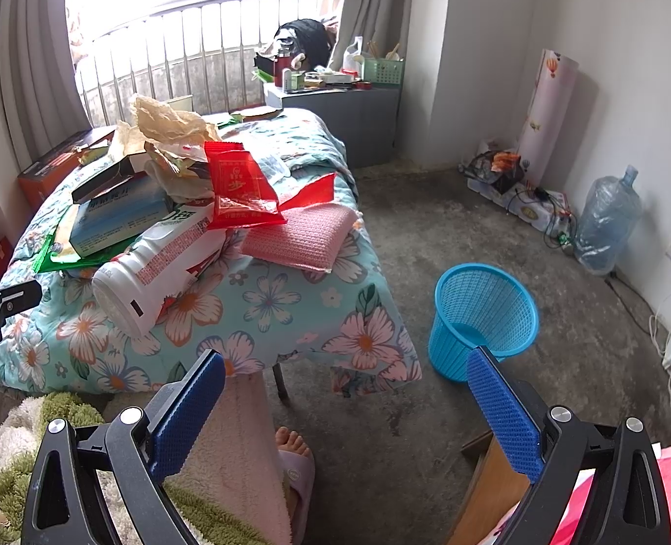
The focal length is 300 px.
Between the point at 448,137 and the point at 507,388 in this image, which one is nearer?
the point at 507,388

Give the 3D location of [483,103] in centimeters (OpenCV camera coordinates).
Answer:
(76.1, -88.3, 125.1)

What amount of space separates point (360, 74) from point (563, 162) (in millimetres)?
1111

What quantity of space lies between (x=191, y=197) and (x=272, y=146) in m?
0.228

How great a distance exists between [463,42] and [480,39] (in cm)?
11.3

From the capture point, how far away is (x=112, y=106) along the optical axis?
5.396ft

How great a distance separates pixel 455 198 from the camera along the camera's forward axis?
1269mm

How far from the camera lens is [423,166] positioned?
1435 mm

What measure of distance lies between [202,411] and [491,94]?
1.727 metres

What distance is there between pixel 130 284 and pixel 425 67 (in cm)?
147.3

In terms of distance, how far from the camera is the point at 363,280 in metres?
0.271

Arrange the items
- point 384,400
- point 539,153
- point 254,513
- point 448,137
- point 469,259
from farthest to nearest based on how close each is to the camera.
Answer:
point 448,137 → point 539,153 → point 469,259 → point 384,400 → point 254,513

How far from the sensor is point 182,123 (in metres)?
0.303

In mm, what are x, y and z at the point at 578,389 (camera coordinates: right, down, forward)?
(720, 354, 630)

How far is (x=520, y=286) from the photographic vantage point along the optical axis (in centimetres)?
62.2

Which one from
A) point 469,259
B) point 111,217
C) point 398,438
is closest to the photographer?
point 111,217

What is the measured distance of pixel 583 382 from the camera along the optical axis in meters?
0.643

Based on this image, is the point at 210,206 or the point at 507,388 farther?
the point at 210,206

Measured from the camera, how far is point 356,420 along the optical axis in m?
0.633

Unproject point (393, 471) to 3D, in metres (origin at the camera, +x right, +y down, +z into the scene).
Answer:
(0.122, 0.437, 0.545)

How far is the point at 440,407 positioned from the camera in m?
0.648

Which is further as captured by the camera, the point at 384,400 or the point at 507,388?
the point at 384,400

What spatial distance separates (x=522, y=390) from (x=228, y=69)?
259.8cm
